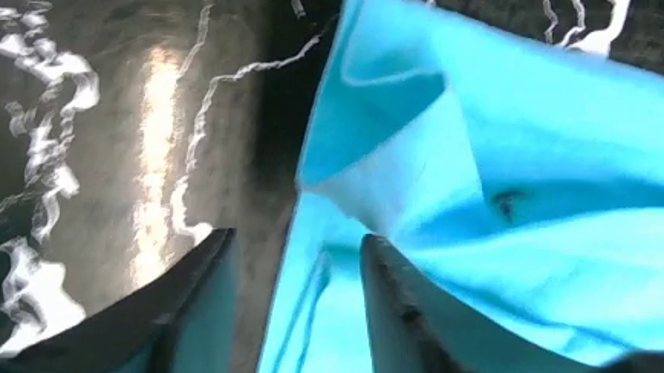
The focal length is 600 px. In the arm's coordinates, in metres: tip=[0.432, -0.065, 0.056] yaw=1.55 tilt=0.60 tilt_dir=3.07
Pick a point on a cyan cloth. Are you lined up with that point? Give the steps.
Cyan cloth: pixel (602, 204)
Spot straight below the gripper: (296, 202)
Gap right in the image ≈ 0.093 m
Gap up in the image ≈ 0.001 m
Image right, in the arm's axes = (cos(yaw), sin(yaw)) = (cos(1.55), sin(1.55)) = (0.021, 1.000)
Image up, in the arm's axes = (-sin(yaw), cos(yaw)) = (-1.000, 0.021)
Move = gap right × image right + gap up × image up = 0.093 × (0.021, 1.000) + 0.001 × (-1.000, 0.021) = (0.001, 0.093) m
New position = tip + move = (0.432, -0.065) + (0.001, 0.093) = (0.433, 0.028) m
Length of the move = √(0.001² + 0.093²) = 0.093 m
Lined up (within 0.02 m)? 0.093 ≥ 0.02, so no
